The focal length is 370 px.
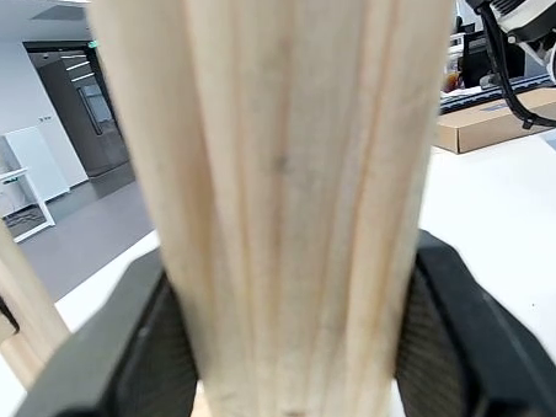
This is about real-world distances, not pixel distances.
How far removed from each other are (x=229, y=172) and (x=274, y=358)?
0.04m

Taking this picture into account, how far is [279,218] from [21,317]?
0.25m

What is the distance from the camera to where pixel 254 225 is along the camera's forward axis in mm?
61

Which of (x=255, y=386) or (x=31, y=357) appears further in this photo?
(x=31, y=357)

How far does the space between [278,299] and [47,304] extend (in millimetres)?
246

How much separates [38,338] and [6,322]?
0.02m

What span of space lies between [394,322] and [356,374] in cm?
1.5

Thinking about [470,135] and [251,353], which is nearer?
[251,353]

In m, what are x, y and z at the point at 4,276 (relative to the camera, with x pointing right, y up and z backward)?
(-0.171, -0.042, -0.230)

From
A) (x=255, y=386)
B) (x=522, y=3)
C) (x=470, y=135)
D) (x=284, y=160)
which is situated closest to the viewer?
(x=284, y=160)

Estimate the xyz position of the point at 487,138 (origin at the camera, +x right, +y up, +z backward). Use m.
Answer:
(0.340, 0.113, -0.614)

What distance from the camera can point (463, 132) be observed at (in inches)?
23.31

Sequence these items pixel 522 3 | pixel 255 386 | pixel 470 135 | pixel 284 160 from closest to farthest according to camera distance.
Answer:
pixel 284 160
pixel 255 386
pixel 522 3
pixel 470 135

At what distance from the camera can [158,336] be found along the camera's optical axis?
0.06 meters

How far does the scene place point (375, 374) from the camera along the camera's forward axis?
77mm

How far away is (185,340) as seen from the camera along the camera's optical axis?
73mm

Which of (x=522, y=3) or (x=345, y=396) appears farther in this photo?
(x=522, y=3)

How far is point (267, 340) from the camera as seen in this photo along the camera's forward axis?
7.1 cm

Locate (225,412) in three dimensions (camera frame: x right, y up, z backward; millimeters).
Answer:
(-12, -47, -84)

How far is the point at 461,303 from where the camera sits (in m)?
0.06

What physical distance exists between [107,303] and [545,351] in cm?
7.2

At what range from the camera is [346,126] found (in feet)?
0.18

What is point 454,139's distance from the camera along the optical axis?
60.3cm
